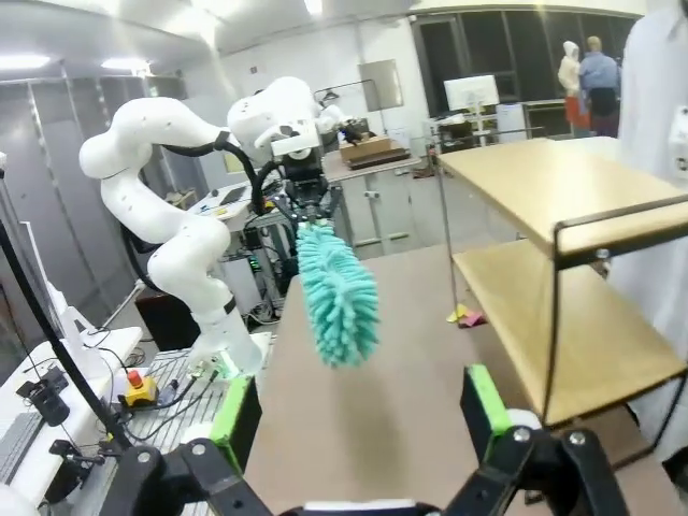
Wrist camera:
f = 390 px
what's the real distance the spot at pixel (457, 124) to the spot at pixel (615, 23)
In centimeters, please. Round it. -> Roughly 392 centimeters.
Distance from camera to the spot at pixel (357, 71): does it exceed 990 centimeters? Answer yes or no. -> No.
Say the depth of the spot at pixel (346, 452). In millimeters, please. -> Roughly 531 millimeters.
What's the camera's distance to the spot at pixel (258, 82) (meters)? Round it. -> Roughly 5.12 meters.
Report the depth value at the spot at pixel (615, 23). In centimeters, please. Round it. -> Roughly 441 centimeters.
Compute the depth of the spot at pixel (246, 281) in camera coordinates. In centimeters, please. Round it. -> Roughly 256 centimeters.
